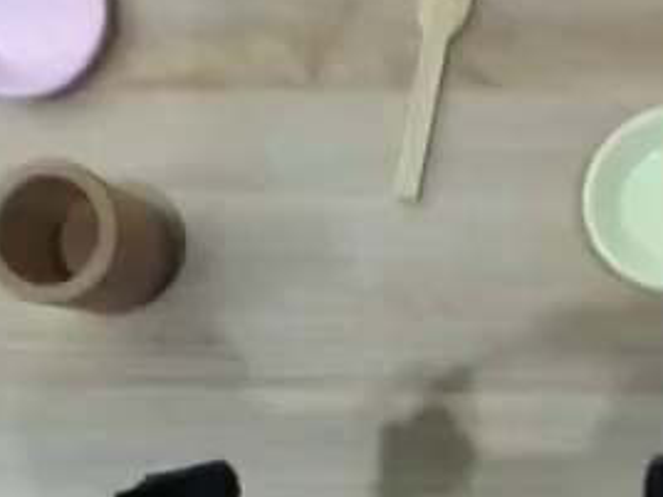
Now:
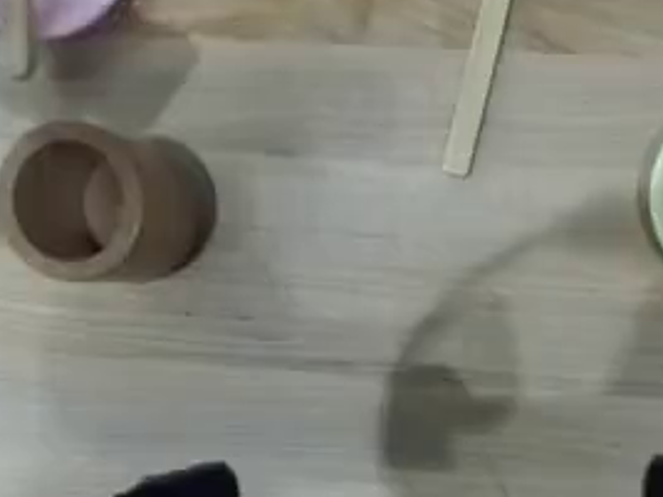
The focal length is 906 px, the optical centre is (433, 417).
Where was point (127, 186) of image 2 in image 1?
[102, 215]
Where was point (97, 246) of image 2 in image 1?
[73, 271]
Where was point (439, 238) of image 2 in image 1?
[395, 258]
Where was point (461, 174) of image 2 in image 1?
[411, 197]
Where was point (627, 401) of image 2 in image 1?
[578, 399]
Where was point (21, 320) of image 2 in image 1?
[3, 357]
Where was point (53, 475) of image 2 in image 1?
out of view
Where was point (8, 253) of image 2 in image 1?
out of view
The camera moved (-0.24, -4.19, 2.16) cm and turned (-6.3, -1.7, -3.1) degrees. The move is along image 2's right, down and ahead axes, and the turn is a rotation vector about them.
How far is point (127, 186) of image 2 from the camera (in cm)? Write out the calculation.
Match in image 1: (102, 215)
Lens distortion: small
Without the rotation = (102, 215) rotated by (6.3, 1.7, 3.1) degrees = (136, 93)
Shift in y = 93 - 186 = -93 px
Pixels from centre = 93 - 417 = -324 px
Depth = (focal length * move down - pixels from centre * move ahead) / shift = (906 * (-4.19) - (-324) * 2.16) / (-93) = (-3796.14 - (-699.84)) / (-93) = -3096.3 / (-93) = 33.3 cm
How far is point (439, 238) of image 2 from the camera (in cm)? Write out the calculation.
Match in image 1: (395, 258)
Lens distortion: small
Without the rotation = (395, 258) rotated by (6.3, 1.7, 3.1) degrees = (433, 152)
Shift in y = 152 - 238 = -86 px
Pixels from centre = 152 - 417 = -265 px
Depth = (focal length * move down - pixels from centre * move ahead) / shift = (906 * (-4.19) - (-265) * 2.16) / (-86) = (-3796.14 - (-572.4)) / (-86) = -3223.74 / (-86) = 37.5 cm
